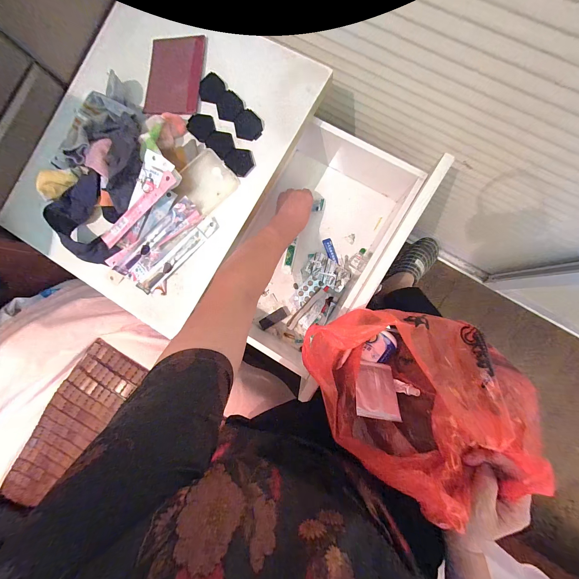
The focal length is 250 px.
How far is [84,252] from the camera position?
17.79 inches

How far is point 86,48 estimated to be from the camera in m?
0.489

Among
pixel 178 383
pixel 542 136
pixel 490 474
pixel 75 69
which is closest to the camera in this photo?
pixel 178 383

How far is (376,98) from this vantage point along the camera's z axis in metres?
0.514

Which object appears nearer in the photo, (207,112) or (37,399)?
(207,112)

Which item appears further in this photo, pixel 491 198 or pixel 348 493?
pixel 491 198

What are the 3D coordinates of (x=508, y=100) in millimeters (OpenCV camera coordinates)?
(339, -292, 381)

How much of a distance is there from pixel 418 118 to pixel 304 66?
0.829 ft

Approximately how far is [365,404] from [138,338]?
506mm

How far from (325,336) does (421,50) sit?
1.616 feet

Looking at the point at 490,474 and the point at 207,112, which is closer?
the point at 490,474

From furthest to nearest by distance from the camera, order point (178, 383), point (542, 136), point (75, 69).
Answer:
point (75, 69) > point (542, 136) > point (178, 383)

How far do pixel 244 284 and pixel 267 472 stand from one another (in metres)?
0.199

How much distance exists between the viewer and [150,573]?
0.371 ft

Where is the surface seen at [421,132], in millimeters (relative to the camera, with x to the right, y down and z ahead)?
(284, -338, 530)

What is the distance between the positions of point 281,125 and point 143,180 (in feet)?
0.829

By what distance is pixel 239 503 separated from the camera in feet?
0.567

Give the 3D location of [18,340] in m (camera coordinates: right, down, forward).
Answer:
(-0.526, 0.100, 0.478)

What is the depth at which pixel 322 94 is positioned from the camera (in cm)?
43.9

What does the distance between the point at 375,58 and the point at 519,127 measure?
274mm

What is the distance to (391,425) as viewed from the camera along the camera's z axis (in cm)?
36.7

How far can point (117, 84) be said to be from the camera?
438 mm

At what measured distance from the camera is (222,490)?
6.41 inches
